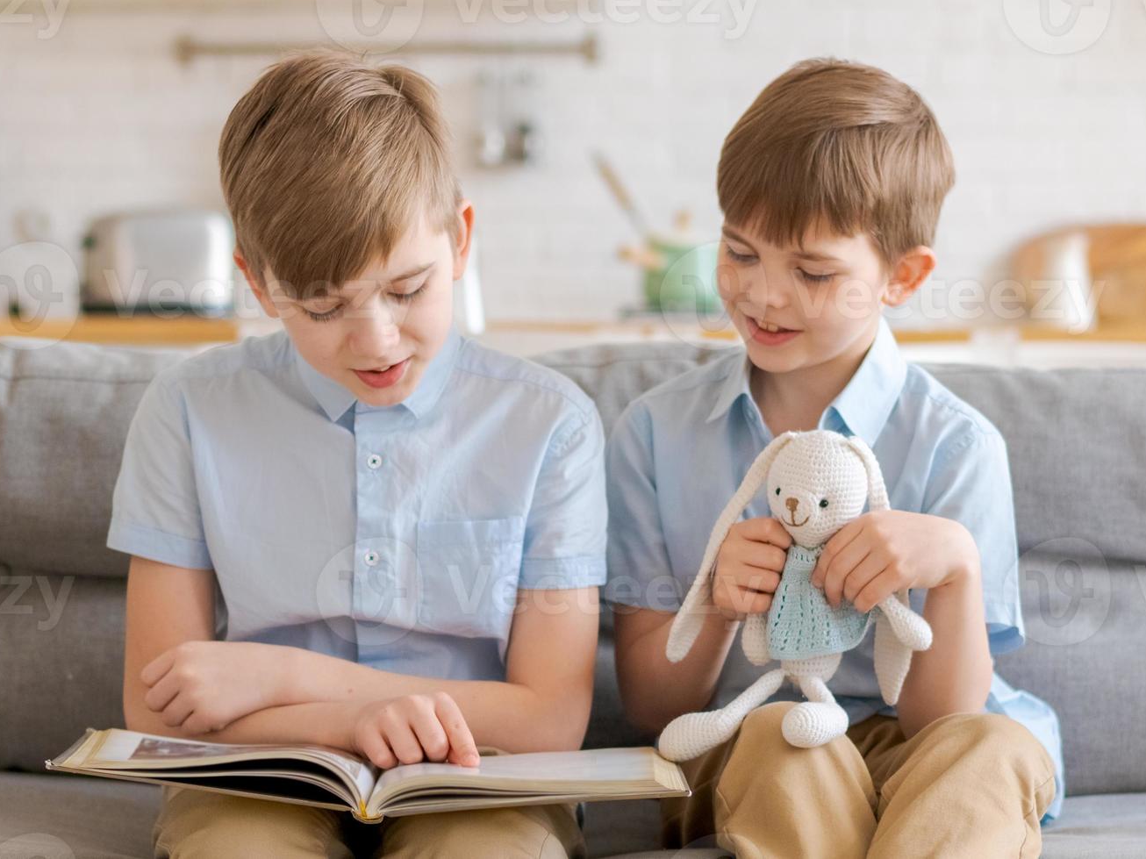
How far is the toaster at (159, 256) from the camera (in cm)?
374.8
